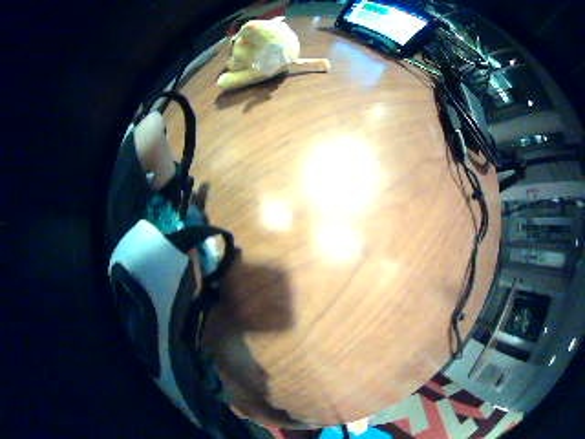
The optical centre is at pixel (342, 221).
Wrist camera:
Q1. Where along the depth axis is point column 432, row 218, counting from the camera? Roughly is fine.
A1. I'd say 108 millimetres.

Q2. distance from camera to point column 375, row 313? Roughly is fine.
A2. Approximately 91 millimetres.

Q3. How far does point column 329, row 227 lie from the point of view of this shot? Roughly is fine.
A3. I'd say 84 millimetres.

